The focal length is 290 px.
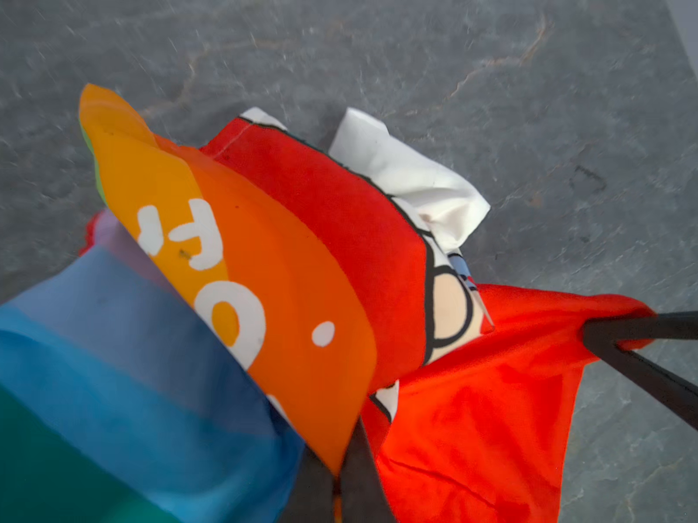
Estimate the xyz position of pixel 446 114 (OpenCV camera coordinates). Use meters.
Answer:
(0.097, -0.137, 0.301)

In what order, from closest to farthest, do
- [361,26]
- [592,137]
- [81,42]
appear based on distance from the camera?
[81,42]
[361,26]
[592,137]

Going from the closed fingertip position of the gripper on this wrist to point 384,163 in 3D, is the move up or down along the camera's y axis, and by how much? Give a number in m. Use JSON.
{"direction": "up", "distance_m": 0.120}

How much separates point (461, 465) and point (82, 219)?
317 millimetres

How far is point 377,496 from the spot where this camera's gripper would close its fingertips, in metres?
0.03

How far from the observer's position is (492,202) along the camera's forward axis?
29.7cm

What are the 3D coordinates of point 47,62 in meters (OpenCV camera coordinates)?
(-0.238, -0.146, 0.214)

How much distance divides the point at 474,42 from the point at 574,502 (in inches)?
16.69

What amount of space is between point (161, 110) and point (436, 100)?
0.831ft

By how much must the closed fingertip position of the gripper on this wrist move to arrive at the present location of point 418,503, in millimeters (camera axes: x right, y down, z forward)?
(53, 102, 108)

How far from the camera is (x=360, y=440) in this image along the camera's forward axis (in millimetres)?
78

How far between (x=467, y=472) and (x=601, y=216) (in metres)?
0.28

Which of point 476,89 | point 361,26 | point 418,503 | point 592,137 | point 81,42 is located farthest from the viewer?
point 592,137

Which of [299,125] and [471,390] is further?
[299,125]

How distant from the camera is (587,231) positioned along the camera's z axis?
0.32 meters

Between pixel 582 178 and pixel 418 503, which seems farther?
pixel 582 178

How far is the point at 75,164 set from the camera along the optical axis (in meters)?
0.21

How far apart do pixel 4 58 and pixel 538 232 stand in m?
0.48

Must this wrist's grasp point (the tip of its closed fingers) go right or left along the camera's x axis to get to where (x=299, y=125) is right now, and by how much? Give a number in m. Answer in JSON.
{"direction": "left", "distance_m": 0.038}

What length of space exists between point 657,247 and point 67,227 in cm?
55.6

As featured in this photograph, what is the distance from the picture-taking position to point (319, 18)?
0.28m

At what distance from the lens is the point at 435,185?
8.86 inches

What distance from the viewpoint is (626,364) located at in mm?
172

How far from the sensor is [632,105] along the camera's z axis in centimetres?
37.1

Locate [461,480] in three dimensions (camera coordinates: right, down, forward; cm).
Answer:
(7.5, 13.9, 20.7)

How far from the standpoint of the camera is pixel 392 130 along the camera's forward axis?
0.925ft
